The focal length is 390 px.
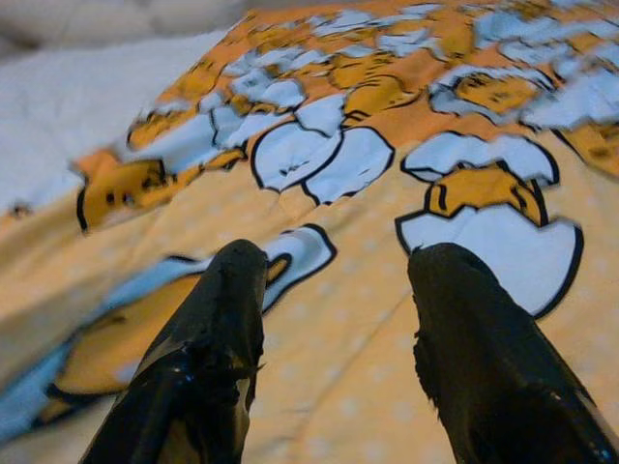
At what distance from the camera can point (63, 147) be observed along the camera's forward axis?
1.952 ft

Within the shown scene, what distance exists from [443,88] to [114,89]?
0.637 m

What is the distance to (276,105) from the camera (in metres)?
0.583

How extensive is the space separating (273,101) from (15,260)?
15.50 inches

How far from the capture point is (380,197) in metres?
0.359

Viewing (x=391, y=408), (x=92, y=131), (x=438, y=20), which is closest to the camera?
(x=391, y=408)

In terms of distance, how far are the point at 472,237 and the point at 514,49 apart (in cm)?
51.6

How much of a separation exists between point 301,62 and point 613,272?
2.070 ft

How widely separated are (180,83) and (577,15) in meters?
0.779

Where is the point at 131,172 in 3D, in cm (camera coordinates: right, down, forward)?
(-19.5, -6.4, 42.9)

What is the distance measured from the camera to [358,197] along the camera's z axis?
1.191 feet

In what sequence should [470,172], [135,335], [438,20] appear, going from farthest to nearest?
[438,20] → [470,172] → [135,335]

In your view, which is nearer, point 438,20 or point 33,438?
point 33,438

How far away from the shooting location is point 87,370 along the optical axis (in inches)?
10.11

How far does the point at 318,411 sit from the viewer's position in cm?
22.8

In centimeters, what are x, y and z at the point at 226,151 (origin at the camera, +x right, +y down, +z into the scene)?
(-9.8, -9.6, 47.0)

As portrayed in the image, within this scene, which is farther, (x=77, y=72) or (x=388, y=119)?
(x=77, y=72)

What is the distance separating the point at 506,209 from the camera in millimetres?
328

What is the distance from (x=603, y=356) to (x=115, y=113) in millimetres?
734

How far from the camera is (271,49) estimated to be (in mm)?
836

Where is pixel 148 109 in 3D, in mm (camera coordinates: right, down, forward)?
(-258, -196, 627)

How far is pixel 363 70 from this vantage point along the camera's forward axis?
2.222 feet

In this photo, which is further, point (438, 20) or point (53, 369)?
point (438, 20)
